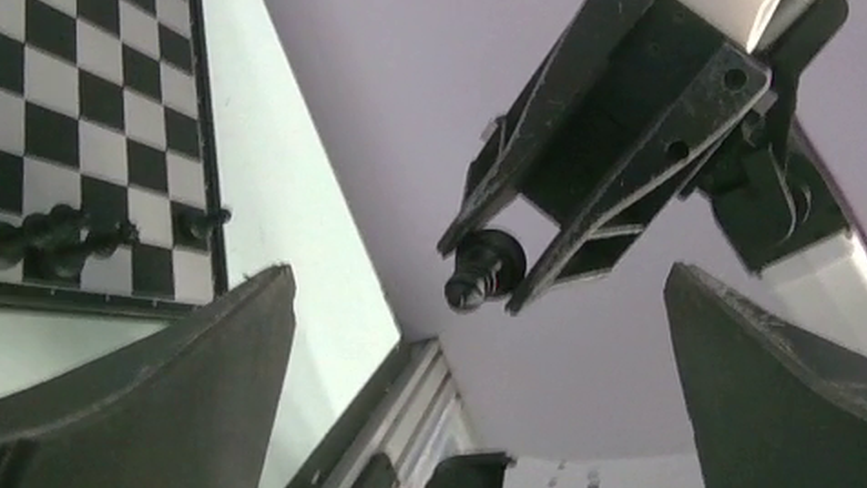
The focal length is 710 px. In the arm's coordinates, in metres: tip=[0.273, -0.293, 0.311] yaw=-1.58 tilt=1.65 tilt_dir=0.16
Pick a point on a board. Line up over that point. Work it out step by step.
Board: at (53, 71)
Where the gripper would land: left of the image
Gap right in the image ≈ -0.007 m (measured parallel to the ground, though from here the point appears right of the landing spot)
Gap up in the image ≈ 0.261 m
Image right, in the arm's axes = (cos(yaw), sin(yaw)) = (cos(-1.58), sin(-1.58)) = (-0.009, -1.000)
Image up, in the arm's axes = (-sin(yaw), cos(yaw)) = (1.000, -0.009)
Move = gap right * image right + gap up * image up = -0.007 * (-0.009, -1.000) + 0.261 * (1.000, -0.009) = (0.261, 0.005) m
Goal = tip + move = (0.273, -0.293) + (0.261, 0.005) = (0.534, -0.288) m
Length of the move = sqrt(0.261^2 + 0.005^2) = 0.261 m
Lined up before the move (within 0.02 m)? 0.261 >= 0.02, so no
